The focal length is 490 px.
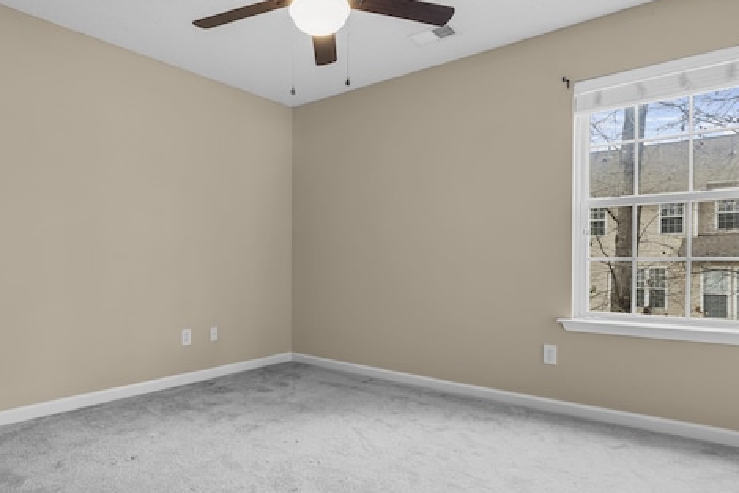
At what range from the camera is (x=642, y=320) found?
3255 millimetres

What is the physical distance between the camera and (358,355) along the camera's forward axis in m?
4.44

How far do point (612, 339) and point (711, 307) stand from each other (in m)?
0.56

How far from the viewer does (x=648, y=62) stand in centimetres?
318

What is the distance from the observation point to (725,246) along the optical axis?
10.0ft

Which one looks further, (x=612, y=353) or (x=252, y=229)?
(x=252, y=229)

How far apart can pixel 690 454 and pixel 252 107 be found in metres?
4.16

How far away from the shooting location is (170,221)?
388 cm

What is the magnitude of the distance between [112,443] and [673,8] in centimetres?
410

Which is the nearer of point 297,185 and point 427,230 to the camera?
point 427,230

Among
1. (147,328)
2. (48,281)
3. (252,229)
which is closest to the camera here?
(48,281)

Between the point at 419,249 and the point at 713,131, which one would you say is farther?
the point at 419,249

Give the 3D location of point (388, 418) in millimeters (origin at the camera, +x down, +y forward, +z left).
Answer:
(1137, 3211, -118)

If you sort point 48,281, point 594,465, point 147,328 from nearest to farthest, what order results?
point 594,465, point 48,281, point 147,328

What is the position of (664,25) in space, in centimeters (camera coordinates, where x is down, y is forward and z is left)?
(-130, 314, -173)

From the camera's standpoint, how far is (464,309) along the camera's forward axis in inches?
152

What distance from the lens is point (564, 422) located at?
320 cm

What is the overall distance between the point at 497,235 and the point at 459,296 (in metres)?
0.56

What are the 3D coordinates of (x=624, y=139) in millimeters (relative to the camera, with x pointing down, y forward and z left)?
(-693, 3410, -1657)

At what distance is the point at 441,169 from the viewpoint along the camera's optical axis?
401cm

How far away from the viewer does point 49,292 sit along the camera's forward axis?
311 centimetres

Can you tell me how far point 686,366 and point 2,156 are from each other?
4.30 metres

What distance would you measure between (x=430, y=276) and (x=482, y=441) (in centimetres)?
151
